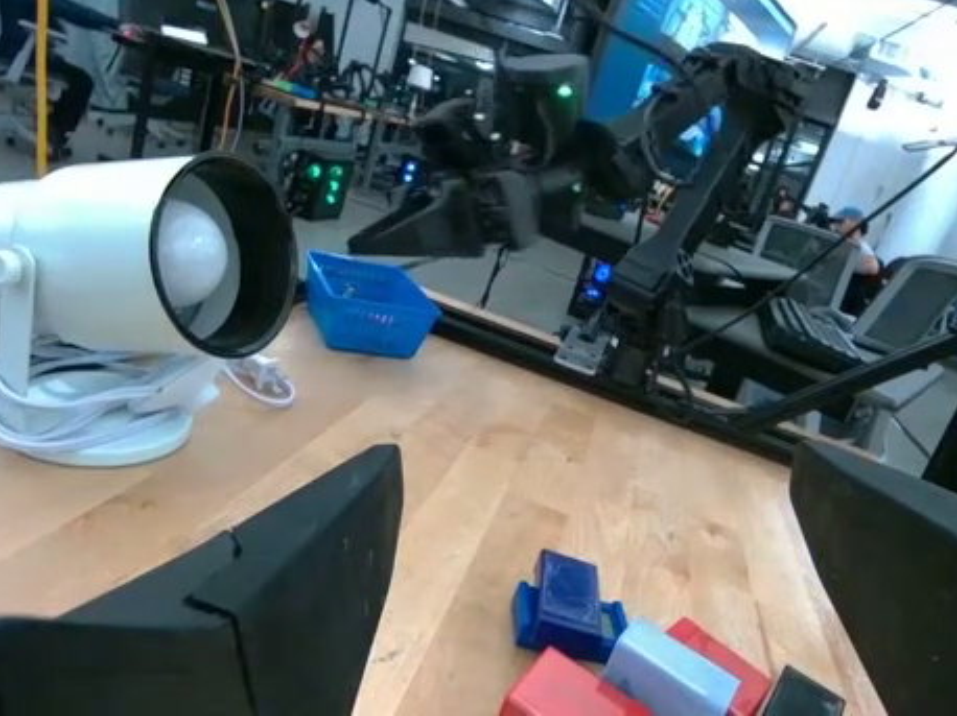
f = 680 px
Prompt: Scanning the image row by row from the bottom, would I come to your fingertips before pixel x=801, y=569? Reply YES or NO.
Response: NO.

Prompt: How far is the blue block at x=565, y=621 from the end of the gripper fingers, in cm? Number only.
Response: 25.4

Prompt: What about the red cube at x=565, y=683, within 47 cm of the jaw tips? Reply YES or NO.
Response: YES.

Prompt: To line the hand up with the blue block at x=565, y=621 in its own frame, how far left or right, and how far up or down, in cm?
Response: 0.6 to the right, 18.7 down

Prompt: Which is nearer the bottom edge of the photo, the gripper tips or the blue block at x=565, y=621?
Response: The blue block at x=565, y=621.

